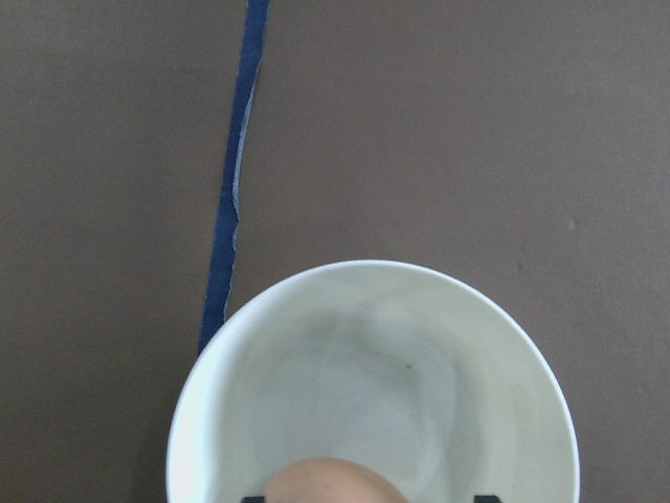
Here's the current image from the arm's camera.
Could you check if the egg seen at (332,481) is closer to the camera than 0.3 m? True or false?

True

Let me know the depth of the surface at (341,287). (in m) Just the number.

0.179

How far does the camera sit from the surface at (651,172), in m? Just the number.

0.198

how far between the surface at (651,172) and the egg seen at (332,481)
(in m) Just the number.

0.175

